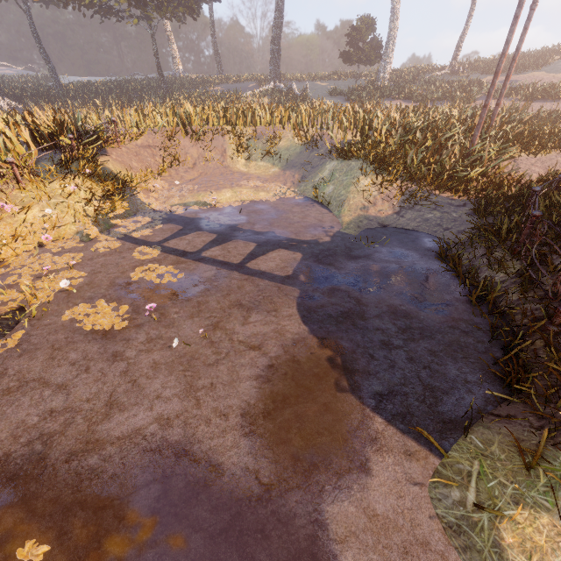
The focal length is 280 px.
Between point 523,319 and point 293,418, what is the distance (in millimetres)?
3919

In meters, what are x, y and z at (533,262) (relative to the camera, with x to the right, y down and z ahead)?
(4.45, -0.32, 4.94)

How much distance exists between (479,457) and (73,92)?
4645cm

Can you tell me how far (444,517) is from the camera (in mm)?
2498

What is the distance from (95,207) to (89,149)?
324 cm

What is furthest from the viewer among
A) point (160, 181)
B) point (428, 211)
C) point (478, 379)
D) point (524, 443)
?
point (160, 181)

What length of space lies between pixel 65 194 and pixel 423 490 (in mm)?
10079

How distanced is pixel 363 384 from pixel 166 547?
102 inches

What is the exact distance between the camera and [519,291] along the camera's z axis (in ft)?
16.1

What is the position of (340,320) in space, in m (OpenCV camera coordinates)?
(1.01, 0.67, 4.73)

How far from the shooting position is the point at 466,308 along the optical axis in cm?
500

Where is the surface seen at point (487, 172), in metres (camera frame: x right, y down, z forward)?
(6.80, -3.55, 9.20)

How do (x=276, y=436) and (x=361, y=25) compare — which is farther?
(x=361, y=25)

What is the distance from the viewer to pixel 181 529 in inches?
96.3

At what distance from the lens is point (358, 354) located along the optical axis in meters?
4.10

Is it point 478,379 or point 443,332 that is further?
point 443,332

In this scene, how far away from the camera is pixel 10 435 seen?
3.12 m

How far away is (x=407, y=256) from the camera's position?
260 inches

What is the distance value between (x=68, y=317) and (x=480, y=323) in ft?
22.7

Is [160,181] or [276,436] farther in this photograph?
[160,181]

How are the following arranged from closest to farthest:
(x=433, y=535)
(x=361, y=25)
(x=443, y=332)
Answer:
(x=433, y=535), (x=443, y=332), (x=361, y=25)

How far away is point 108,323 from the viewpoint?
15.2 feet

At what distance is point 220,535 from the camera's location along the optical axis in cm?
242
